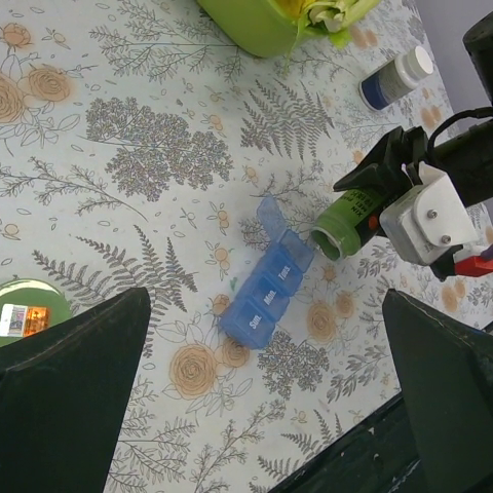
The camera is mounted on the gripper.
(1) Straight-line distance, the white cap @ (418, 64) to the green bottle @ (347, 225), in cm?
Solution: 27.6 centimeters.
(2) Can you estimate how long the green bottle @ (347, 225) is, in cm?
Solution: 7.3 centimeters.
(3) how wide would u say the green bottle @ (347, 225) is
In cm, please.
Solution: 4.5 centimeters.
